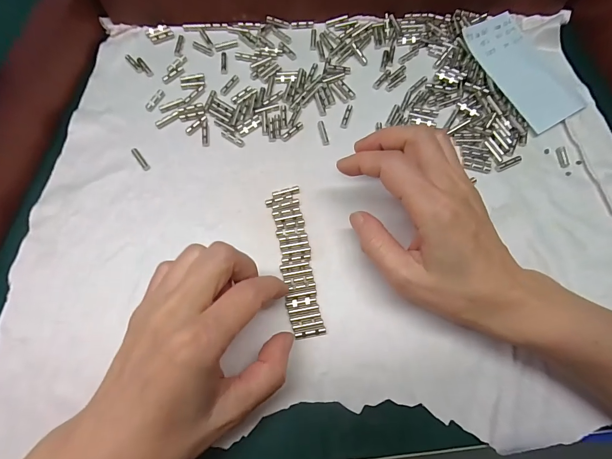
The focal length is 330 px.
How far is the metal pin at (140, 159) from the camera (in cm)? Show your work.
Edge pixels: (132, 148), (148, 170)
True size ≈ 2.1 cm
Size in the image = √((148 − 132)² + (170 − 148)²) = 27 px
Distance from the camera = focal length × true size ÷ size in the image = 330 × 2.1 ÷ 27 = 25.7 cm
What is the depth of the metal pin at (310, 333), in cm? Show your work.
Edge pixels: (294, 335), (326, 332)
True size ≈ 2.0 cm
Size in the image = √((326 − 294)² + (335 − 332)²) = 32 px
Distance from the camera = focal length × true size ÷ size in the image = 330 × 2.0 ÷ 32 = 20.6 cm
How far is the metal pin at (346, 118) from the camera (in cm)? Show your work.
Edge pixels: (350, 104), (342, 128)
True size ≈ 2.0 cm
Size in the image = √((350 − 342)² + (128 − 104)²) = 25 px
Distance from the camera = focal length × true size ÷ size in the image = 330 × 2.0 ÷ 25 = 26.4 cm
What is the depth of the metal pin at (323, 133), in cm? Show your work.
Edge pixels: (319, 120), (326, 145)
True size ≈ 2.0 cm
Size in the image = √((326 − 319)² + (145 − 120)²) = 26 px
Distance from the camera = focal length × true size ÷ size in the image = 330 × 2.0 ÷ 26 = 25.4 cm
